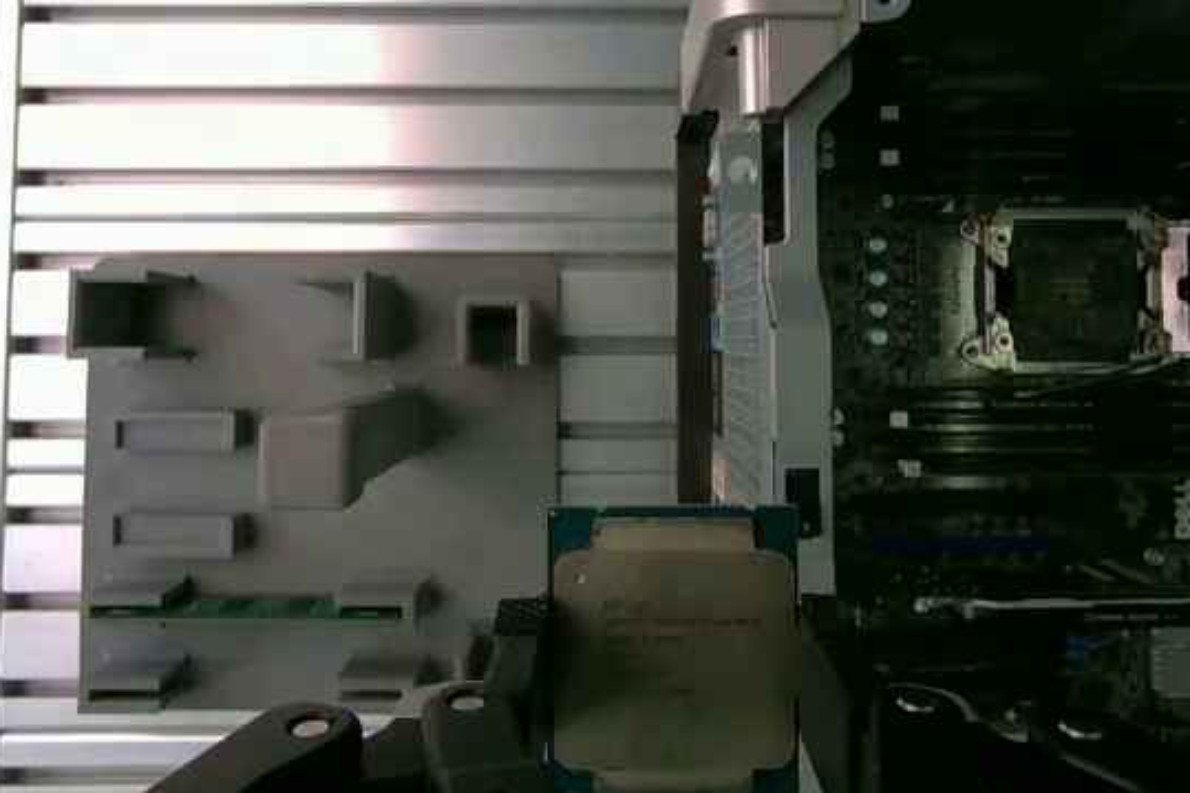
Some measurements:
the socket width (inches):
2.3
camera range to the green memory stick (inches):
15.5
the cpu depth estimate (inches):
5.9
